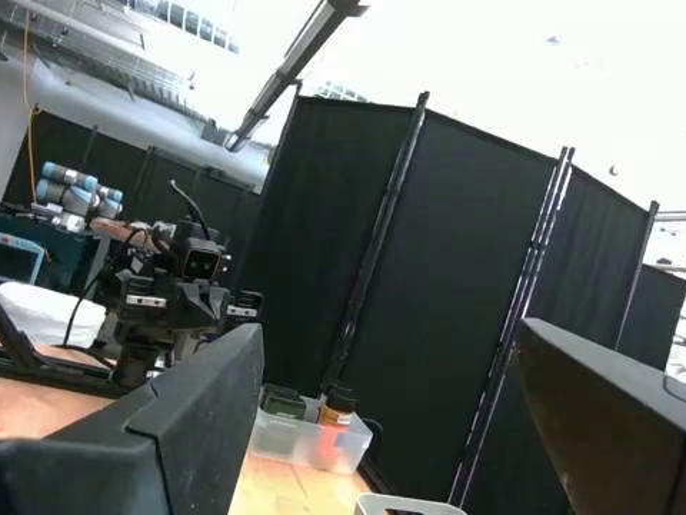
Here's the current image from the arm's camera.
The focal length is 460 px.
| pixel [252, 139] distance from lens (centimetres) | 495.8 |
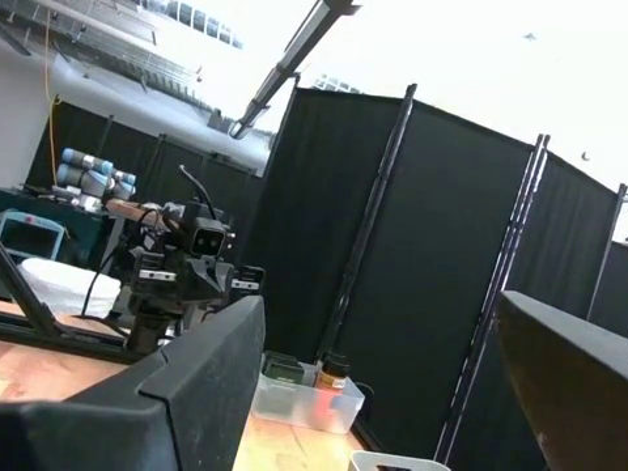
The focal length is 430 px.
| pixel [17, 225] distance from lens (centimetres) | 259.8 |
